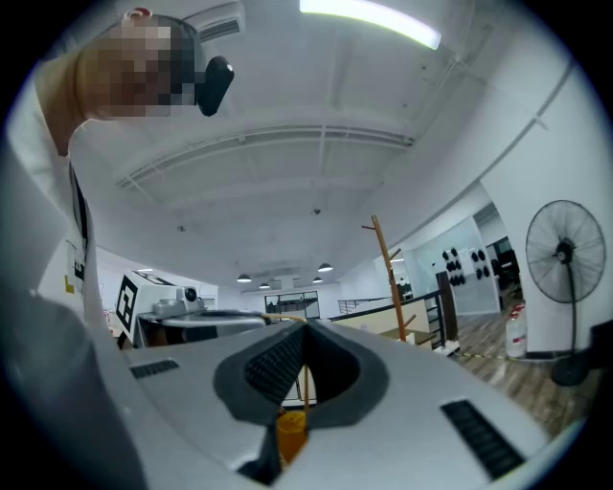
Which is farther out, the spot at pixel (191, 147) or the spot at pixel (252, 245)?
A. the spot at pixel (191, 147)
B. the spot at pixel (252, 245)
B
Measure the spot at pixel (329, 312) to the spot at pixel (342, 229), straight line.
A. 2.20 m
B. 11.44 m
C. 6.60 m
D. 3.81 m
D
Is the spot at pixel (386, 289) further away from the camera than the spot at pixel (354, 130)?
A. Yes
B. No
A
